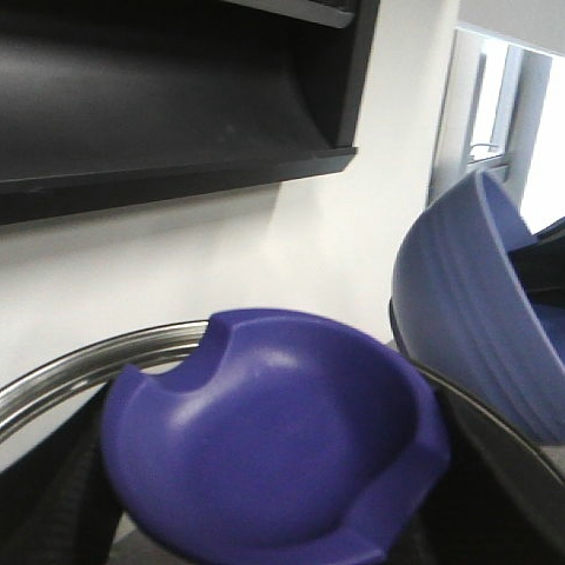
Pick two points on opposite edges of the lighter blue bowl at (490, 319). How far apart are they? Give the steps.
Actual size: about 11.8 cm
Edges: (425, 212), (548, 445)
Size in pixels = sqrt((548 - 425)^2 + (445 - 212)^2) = 263 px
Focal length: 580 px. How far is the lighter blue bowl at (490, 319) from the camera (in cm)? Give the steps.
Distance from the camera = focal length * actual size / size in pixels = 580 * 11.8 / 263 = 26.0 cm
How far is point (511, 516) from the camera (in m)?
0.076
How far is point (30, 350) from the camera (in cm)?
37.0
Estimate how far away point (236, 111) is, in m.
0.416
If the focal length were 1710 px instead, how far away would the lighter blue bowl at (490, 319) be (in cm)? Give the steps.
Distance from the camera = focal length * actual size / size in pixels = 1710 * 11.8 / 263 = 76.7 cm
